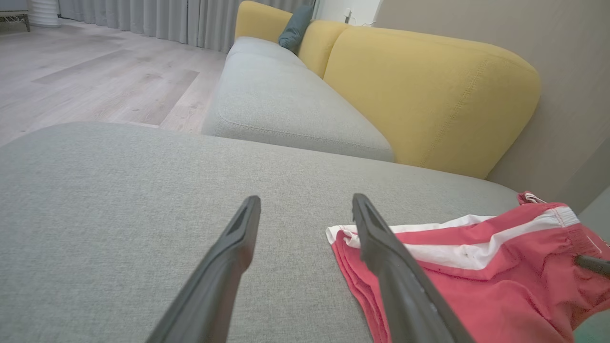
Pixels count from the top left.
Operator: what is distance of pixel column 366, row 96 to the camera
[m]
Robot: Close to 1.001 m.
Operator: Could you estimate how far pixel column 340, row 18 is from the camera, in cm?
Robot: That's 218.1 cm.
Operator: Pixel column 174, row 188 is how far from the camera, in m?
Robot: 0.259 m or so.
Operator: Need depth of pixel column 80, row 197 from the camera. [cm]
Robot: I'd estimate 21.9 cm.
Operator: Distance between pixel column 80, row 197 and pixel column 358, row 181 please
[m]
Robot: I'd say 0.343 m.
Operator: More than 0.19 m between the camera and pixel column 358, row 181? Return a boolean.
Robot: True
